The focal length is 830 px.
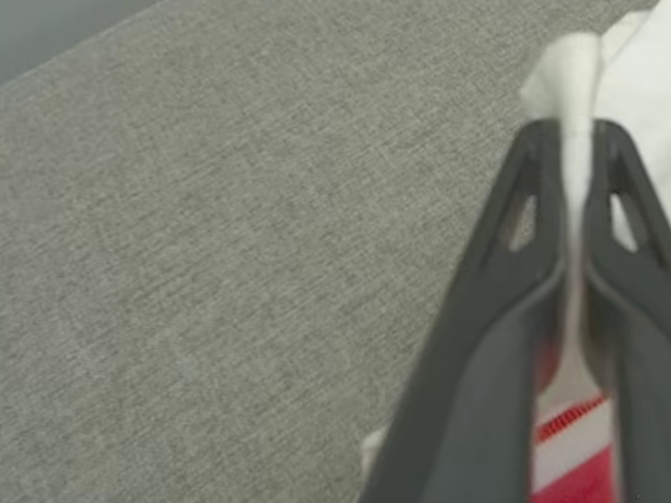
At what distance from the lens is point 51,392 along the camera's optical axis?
0.216 metres

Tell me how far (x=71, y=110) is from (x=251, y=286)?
8.9 centimetres

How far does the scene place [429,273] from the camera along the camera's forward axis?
0.668ft

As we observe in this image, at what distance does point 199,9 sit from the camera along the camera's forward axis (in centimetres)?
27.2

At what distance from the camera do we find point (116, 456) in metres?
0.205

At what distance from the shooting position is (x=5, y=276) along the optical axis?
0.236 meters

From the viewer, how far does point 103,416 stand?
0.689 feet

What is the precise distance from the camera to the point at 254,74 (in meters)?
0.249

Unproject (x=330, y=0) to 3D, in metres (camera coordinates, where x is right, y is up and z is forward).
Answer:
(-0.002, 0.078, 0.258)

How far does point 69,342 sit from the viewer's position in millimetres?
221

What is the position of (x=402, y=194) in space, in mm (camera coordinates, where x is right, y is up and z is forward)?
(17, 15, 216)

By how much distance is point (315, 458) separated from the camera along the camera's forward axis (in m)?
0.193

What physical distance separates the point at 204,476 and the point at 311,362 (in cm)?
3.1

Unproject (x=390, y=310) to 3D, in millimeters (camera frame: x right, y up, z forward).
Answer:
(14, -14, 203)
